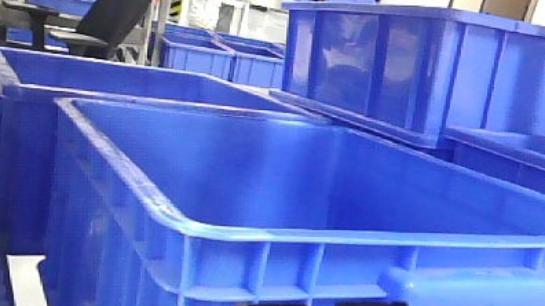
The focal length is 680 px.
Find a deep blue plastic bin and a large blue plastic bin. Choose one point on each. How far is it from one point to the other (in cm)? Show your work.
Deep blue plastic bin: at (401, 72), depth ≈ 87.8 cm
Large blue plastic bin: at (273, 237), depth ≈ 28.4 cm
Difference in the image plane ≈ 19.1 cm
Depth difference = 87.8 − 28.4 = 59.4 cm
Distance = √(difference in the image plane² + depth difference²) = √(19.1² + 59.4²) = 62.4 cm
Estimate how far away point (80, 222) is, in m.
0.47
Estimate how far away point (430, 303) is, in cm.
31.4
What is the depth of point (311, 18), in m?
1.09
